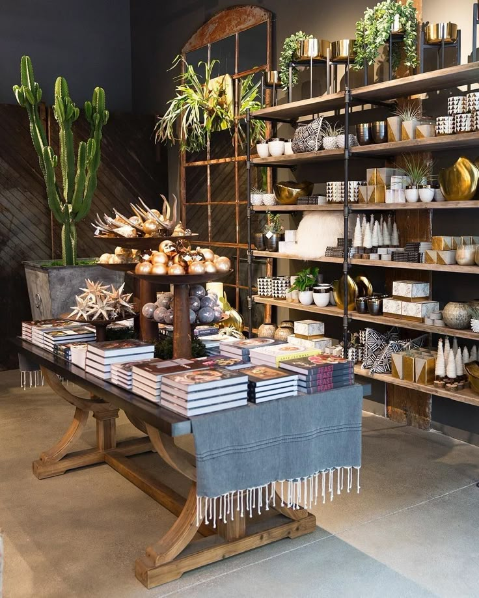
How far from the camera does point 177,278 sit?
278 centimetres

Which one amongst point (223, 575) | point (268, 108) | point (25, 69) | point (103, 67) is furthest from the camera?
point (103, 67)

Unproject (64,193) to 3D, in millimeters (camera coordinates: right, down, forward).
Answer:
(-1634, -986, 6344)

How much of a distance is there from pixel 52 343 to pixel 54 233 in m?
3.51

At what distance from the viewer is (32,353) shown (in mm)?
3412

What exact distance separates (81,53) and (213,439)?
238 inches

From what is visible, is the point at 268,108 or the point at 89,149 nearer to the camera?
the point at 268,108

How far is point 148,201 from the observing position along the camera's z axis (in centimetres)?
727

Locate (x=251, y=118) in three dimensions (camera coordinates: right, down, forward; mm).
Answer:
(94, -1401, 5273)

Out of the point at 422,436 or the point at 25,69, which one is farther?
the point at 25,69

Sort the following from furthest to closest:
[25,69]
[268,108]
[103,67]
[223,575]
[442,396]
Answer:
[103,67] > [25,69] > [268,108] > [442,396] > [223,575]

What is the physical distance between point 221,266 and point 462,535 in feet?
5.29

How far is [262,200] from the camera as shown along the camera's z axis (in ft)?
17.5

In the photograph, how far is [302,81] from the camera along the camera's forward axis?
5.29 m

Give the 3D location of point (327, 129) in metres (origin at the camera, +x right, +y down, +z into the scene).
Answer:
(0.62, -1.20, 4.79)

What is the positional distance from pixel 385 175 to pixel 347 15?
1.36m

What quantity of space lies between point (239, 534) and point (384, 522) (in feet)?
2.43

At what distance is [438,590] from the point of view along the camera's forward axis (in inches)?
102

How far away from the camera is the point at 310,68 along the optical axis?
504 cm

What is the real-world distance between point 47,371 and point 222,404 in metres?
1.52

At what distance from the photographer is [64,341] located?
3369 millimetres

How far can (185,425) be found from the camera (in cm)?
234

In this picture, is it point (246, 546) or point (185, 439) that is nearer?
point (246, 546)
